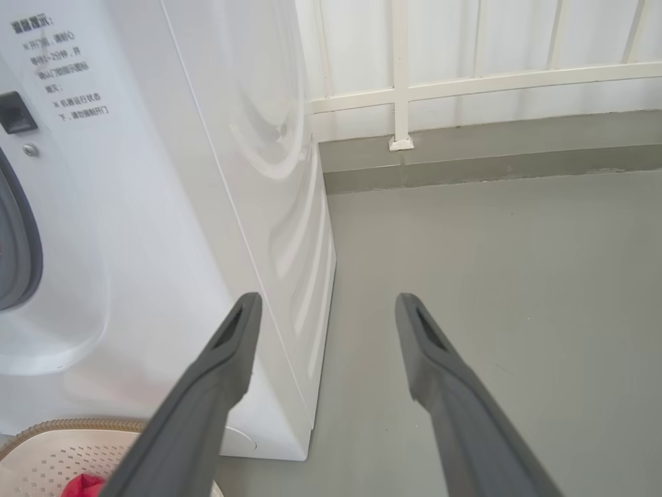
[request] Verify: the surface at (586, 268) has smaller depth from the camera than the white railing at (499, 83).
[reply] yes
[request] If I'm looking through this camera, how far away is the surface at (16, 121), in millimetres? No need to be exact.
[reply] approx. 198 mm
[request] which is deeper the basket at (49, 456) or the surface at (167, 143)
[reply] the basket at (49, 456)
[request] How far from the basket at (49, 456) is the white railing at (499, 83), in millimetres? No need to be exact.
[reply] approx. 1317 mm
[request] Could you estimate how much farther the surface at (103, 424) is from the camera than the surface at (60, 157), in millimetres? No need to be exact.
[reply] approx. 172 mm
[request] Let me know the depth of the surface at (288, 293). Use millimetres. No need to be exact.
[reply] approx. 396 mm
[request] Find the depth of the surface at (45, 158). Use millimetres. No need to be exact.
[reply] approx. 211 mm
[request] The surface at (16, 121) and the surface at (288, 293): distance, in millimetres? No need to be exact.
[reply] approx. 277 mm
